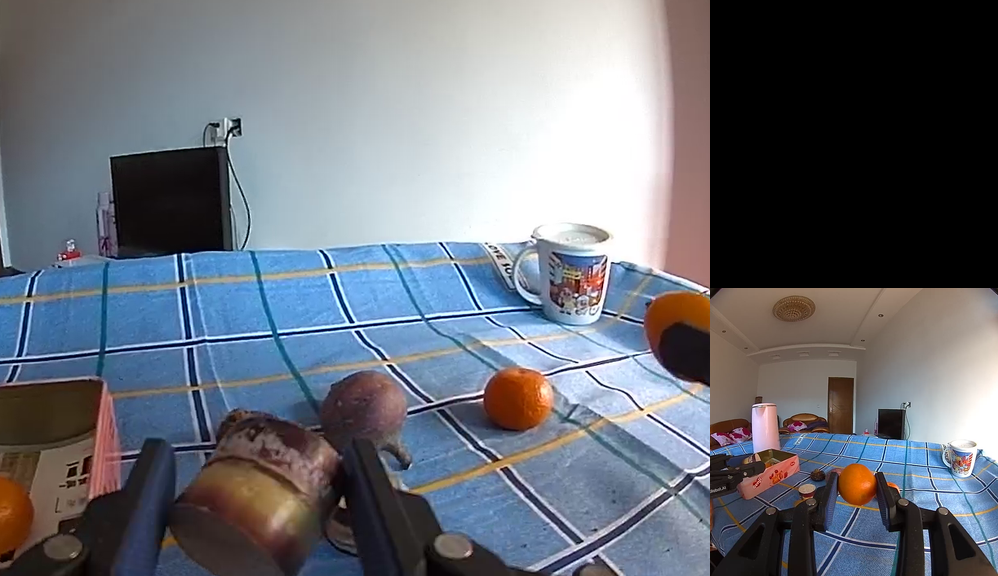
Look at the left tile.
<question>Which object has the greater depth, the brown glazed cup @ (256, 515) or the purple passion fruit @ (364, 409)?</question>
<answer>The purple passion fruit</answer>
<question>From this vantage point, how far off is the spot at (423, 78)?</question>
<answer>134.5 cm</answer>
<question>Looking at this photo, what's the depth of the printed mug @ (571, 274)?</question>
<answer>50.7 cm</answer>
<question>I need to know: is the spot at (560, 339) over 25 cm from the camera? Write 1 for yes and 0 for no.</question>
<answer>1</answer>
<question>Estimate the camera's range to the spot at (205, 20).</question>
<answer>176.0 cm</answer>
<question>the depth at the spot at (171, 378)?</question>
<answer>35.9 cm</answer>
